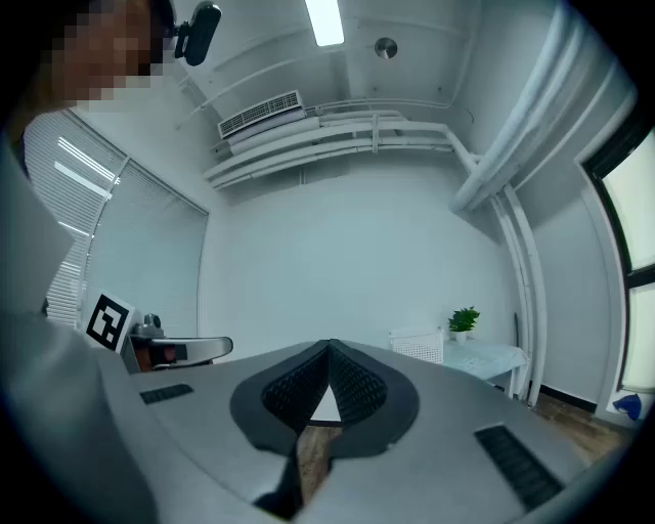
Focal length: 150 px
How much further away from here is the spot at column 380, row 329 than the spot at column 416, row 342? Use m. -> Around 0.42 m deeper.
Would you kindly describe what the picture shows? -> A wide-angle view over a grey gripper with dark jaws shows a pale room with white pipes near the ceiling, window blinds, a small green plant on a table, and a person with a blurred face at the left.
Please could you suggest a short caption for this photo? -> Fisheye gripper view of a white room
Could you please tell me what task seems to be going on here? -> The task isn't clear, as the gripper is not holding anything and a person is standing beside it.
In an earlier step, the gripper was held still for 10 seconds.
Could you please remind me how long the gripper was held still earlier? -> 10 seconds
